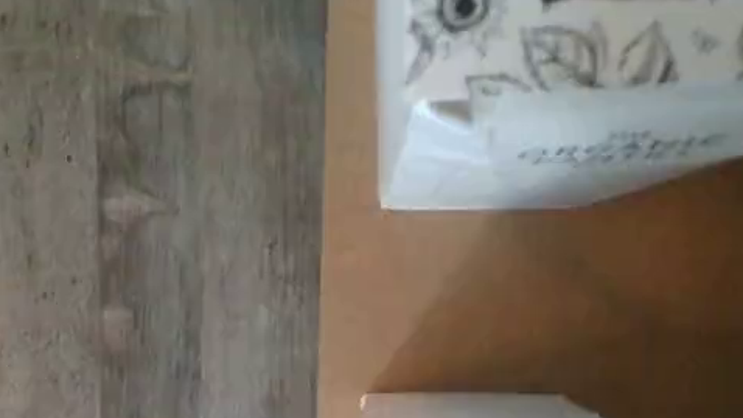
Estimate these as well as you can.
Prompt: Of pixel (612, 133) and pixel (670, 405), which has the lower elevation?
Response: Pixel (670, 405).

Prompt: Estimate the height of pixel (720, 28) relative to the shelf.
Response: About 187 millimetres.

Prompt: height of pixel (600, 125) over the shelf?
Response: About 176 millimetres.

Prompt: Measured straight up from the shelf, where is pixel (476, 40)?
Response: About 184 millimetres.

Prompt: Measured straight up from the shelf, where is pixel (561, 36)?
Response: About 186 millimetres.

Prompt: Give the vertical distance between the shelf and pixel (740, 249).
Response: About 0 millimetres.

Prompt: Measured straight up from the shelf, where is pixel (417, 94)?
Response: About 182 millimetres.

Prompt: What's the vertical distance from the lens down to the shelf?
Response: About 308 millimetres.

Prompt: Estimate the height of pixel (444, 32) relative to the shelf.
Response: About 183 millimetres.

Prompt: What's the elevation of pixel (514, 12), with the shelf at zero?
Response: About 185 millimetres.

